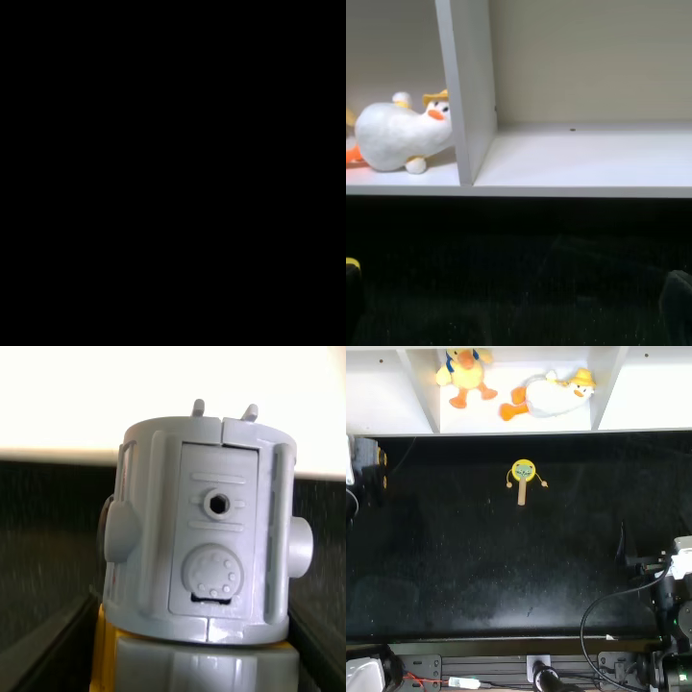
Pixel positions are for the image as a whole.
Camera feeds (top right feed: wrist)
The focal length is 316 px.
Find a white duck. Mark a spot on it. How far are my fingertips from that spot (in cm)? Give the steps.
Where the fingertips would meet: pixel (513, 272), depth ≈ 9.9 cm
White duck: pixel (399, 134), depth ≈ 33.2 cm
Ahead = object depth - fingertip depth = 33.2 - 9.9 = 23.3 cm
Right of the fingertips ≈ -12.0 cm
Down from the fingertips ≈ -7.4 cm
Straight-line distance = √(ahead² + right² + down²) = √(23.3² + (-12.0)² + (-7.4)²) = 27.2 cm
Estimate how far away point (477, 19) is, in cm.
34.9
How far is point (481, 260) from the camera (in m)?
0.350
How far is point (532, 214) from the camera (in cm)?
41.6
